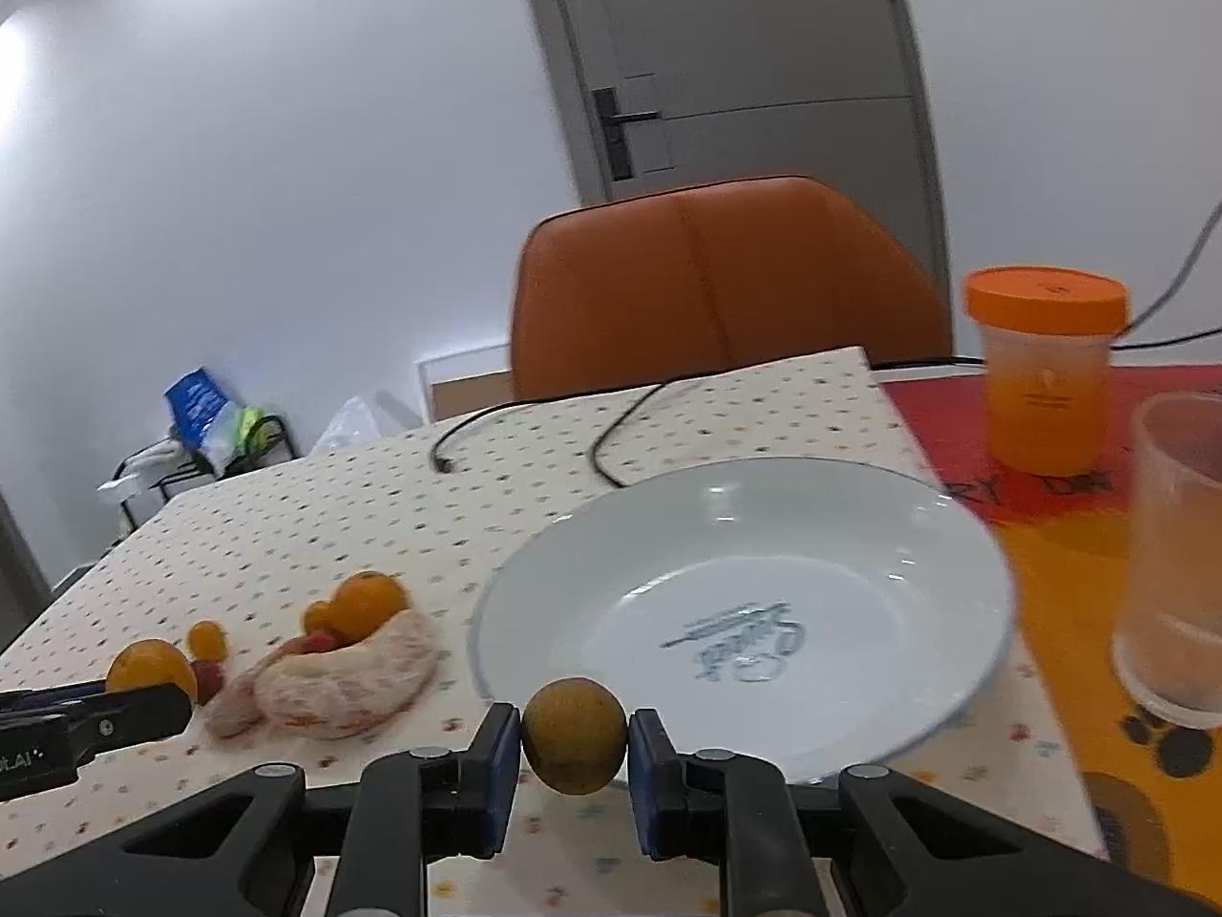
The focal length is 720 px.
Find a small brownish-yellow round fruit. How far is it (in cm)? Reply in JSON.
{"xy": [574, 735], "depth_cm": 13.0}
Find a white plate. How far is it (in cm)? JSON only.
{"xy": [836, 533], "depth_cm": 30.8}
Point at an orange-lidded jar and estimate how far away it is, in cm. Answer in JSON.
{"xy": [1043, 366], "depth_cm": 31.3}
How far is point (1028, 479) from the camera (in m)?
0.35
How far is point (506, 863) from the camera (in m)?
0.22
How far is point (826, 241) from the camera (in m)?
0.69
